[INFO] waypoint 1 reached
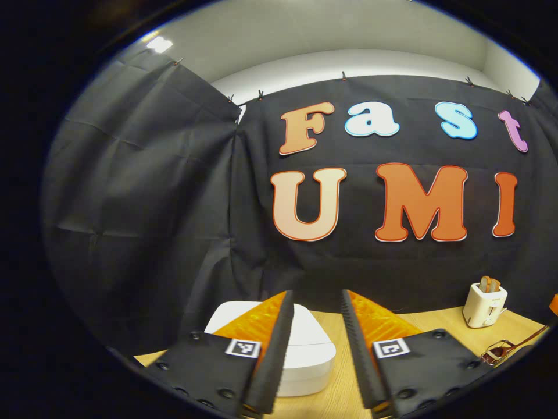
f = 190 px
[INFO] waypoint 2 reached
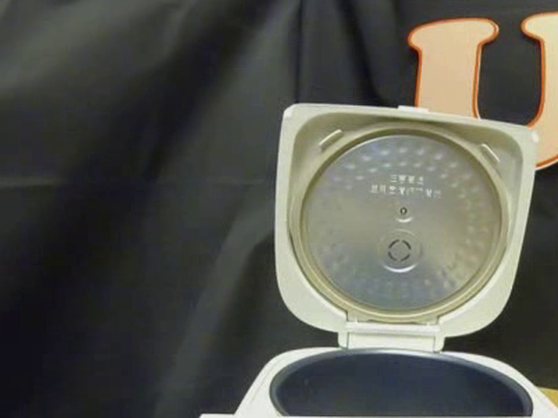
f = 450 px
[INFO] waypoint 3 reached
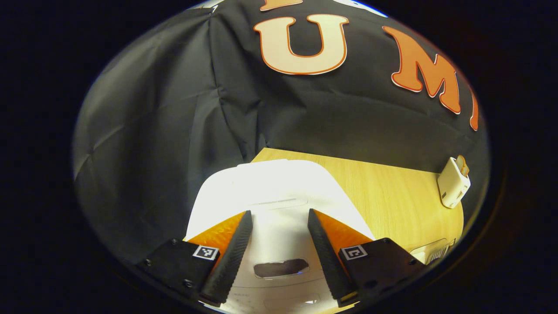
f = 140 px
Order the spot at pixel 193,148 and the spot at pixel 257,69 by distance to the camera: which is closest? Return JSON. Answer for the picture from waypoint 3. {"estimate": "spot at pixel 257,69"}
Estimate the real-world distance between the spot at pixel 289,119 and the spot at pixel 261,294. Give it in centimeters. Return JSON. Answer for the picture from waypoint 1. {"estimate_cm": 103}
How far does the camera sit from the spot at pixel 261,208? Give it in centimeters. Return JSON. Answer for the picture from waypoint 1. {"estimate_cm": 88}
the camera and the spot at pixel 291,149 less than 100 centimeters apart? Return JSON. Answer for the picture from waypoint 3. {"estimate": true}
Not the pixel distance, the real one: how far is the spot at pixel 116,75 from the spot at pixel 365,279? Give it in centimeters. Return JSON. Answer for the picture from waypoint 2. {"estimate_cm": 57}
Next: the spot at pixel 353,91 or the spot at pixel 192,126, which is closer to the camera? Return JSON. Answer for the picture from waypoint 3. {"estimate": "spot at pixel 353,91"}
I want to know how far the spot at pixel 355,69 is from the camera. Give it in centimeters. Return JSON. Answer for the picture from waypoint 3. {"estimate_cm": 27}
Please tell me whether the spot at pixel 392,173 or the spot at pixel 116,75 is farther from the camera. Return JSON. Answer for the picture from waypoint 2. {"estimate": "spot at pixel 116,75"}
